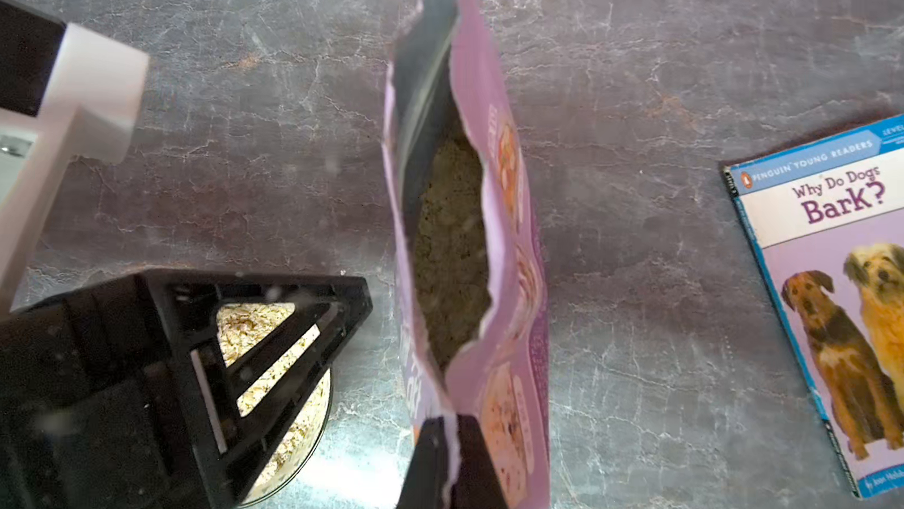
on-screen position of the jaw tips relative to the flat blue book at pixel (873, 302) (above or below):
below
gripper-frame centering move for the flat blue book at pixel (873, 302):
right 312 mm / down 86 mm
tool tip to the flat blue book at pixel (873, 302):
364 mm
